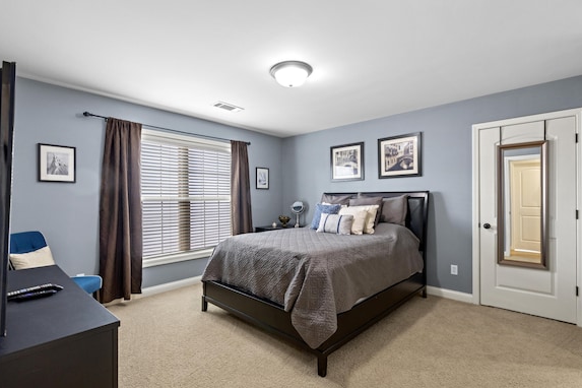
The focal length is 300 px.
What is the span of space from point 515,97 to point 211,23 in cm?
325

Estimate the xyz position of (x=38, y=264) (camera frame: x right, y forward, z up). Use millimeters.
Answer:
(-2211, 2491, -618)

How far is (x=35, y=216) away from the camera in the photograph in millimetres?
2792

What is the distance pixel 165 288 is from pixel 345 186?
2.99 meters

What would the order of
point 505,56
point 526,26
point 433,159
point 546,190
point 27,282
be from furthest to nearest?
point 433,159
point 546,190
point 505,56
point 526,26
point 27,282

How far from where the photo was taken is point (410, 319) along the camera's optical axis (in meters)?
3.06

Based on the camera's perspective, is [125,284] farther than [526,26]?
Yes

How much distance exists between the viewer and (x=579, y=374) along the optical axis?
2.14m

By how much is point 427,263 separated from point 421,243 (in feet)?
1.01

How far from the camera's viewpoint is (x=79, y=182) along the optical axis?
3.10 meters

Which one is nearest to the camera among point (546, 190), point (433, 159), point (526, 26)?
point (526, 26)

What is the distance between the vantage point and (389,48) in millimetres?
2409

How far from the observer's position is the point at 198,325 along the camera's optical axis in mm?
2813

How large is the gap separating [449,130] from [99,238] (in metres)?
4.31

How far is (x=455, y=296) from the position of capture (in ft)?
12.0

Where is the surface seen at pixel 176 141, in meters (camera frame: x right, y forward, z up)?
(-1.57, 4.00, 0.71)

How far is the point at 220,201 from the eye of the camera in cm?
459

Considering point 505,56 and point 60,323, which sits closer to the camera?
point 60,323

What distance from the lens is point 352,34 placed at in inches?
86.3

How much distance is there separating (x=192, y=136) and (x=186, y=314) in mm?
2371

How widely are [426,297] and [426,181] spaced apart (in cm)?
146

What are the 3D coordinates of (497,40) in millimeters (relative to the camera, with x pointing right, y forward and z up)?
(1540, 2328, 1150)

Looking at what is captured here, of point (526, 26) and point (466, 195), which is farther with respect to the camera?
point (466, 195)
